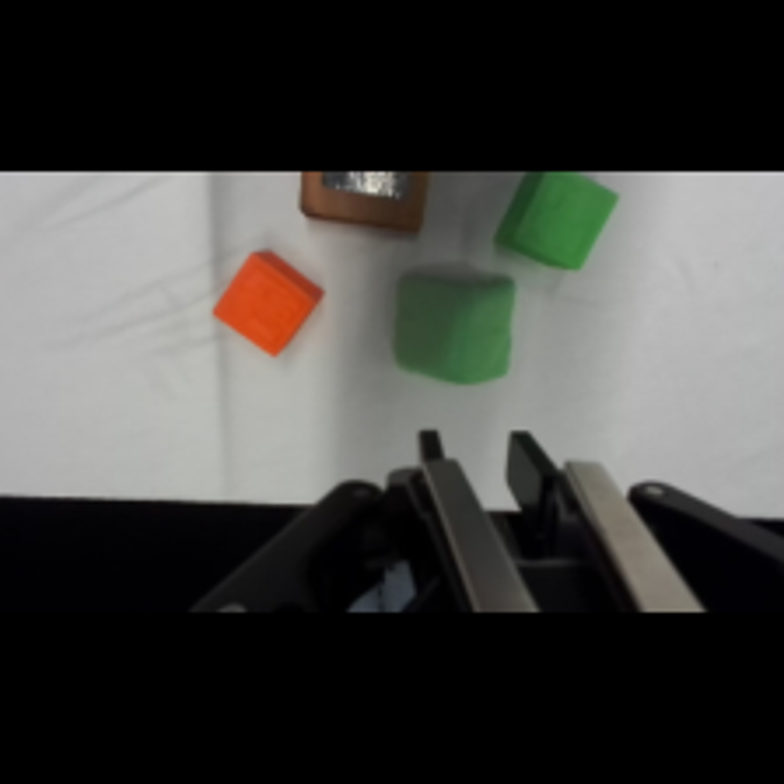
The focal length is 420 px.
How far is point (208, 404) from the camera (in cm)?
38.0
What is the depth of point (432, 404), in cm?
38.9
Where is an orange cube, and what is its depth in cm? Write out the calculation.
Pixel: (267, 302)
Endpoints: (233, 277), (301, 325)
Apparent size = sqrt((301 - 233)^2 + (325 - 277)^2) = 83 px
True size ≈ 5.8 cm
Depth = focal length * true size / apparent size = 420 * 5.8 / 83 = 29.3 cm
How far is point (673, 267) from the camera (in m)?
0.360
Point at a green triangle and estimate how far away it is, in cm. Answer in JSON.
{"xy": [456, 323], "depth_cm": 32.5}
